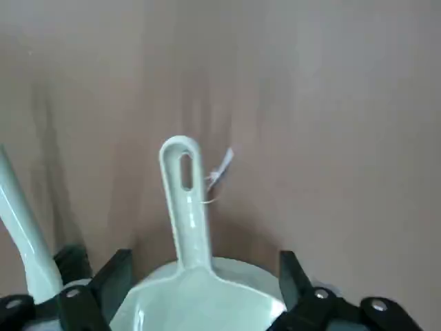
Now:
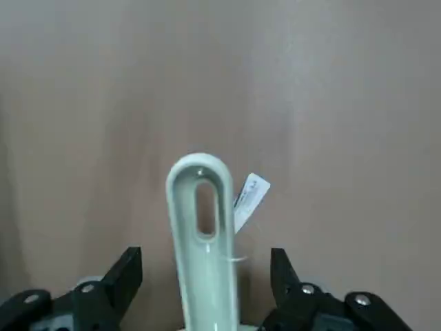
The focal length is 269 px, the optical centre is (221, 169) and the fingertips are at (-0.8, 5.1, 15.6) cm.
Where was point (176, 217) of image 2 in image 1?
[167, 180]
